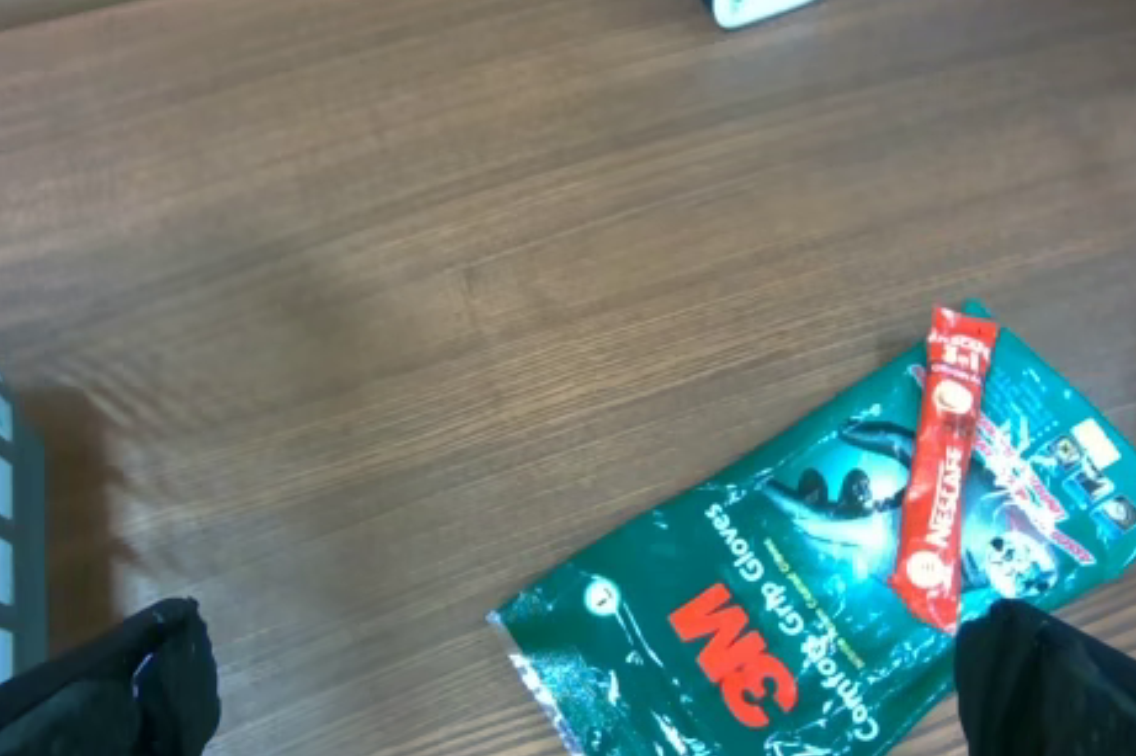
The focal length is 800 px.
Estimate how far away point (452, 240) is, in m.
0.45
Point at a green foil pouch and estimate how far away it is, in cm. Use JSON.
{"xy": [730, 663], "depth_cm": 32.8}
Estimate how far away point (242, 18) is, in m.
0.53
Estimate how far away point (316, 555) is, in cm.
36.7
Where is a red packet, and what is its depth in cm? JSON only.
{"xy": [927, 577], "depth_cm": 34.3}
